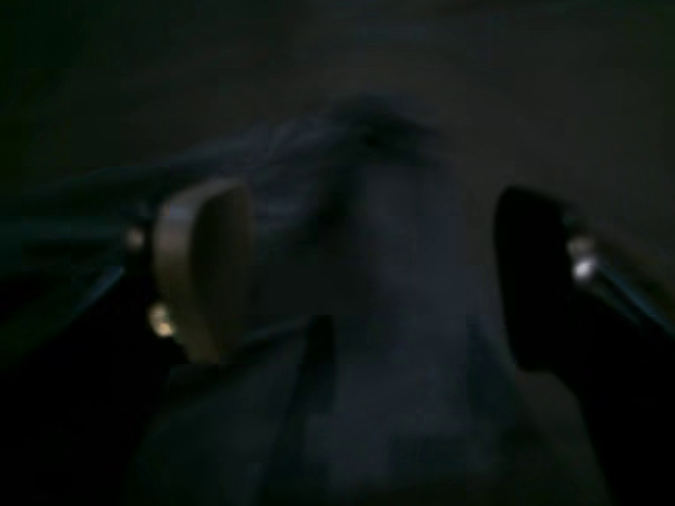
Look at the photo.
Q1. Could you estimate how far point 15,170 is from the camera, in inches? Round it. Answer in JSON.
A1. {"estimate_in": 10}

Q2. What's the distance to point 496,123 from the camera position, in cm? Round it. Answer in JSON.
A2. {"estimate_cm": 23}

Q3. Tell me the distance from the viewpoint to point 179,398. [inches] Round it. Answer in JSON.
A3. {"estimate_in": 9}

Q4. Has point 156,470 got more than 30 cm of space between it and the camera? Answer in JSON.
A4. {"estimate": false}

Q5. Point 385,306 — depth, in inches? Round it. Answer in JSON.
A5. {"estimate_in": 9}

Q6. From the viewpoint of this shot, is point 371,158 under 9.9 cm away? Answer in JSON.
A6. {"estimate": false}

